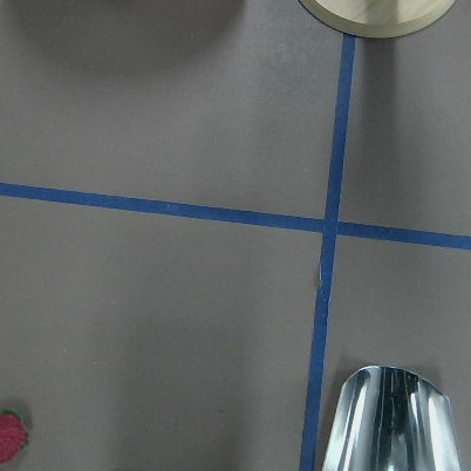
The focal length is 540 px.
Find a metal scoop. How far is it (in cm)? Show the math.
Location: (391, 421)
Edge pixels: (334, 418), (451, 418)
Size in pixels = 451 - 334 = 117 px
Real size ≈ 8.1 cm
Depth = focal length * real size / size in pixels = 540 * 8.1 / 117 = 37.4 cm
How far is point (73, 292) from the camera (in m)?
0.406
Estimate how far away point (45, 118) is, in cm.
43.8
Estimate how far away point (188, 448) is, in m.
0.380
